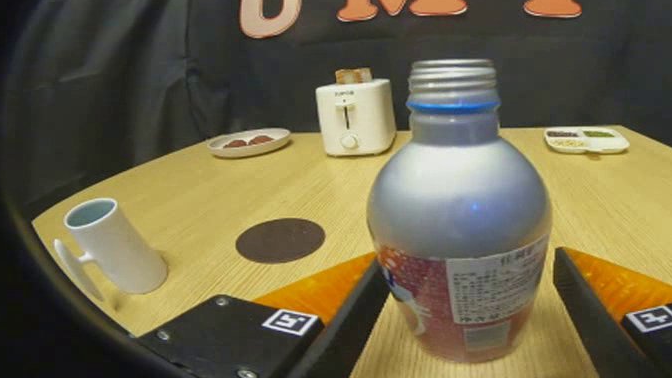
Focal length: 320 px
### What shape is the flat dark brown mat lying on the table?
Round

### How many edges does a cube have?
Twelve

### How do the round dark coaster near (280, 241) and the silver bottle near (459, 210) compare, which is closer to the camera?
the silver bottle

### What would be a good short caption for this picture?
Silver bottle between gripper jaws at a breakfast table

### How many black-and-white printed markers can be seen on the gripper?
Two

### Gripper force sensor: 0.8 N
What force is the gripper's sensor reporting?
The gripper's force sensor reports 0.8 N.

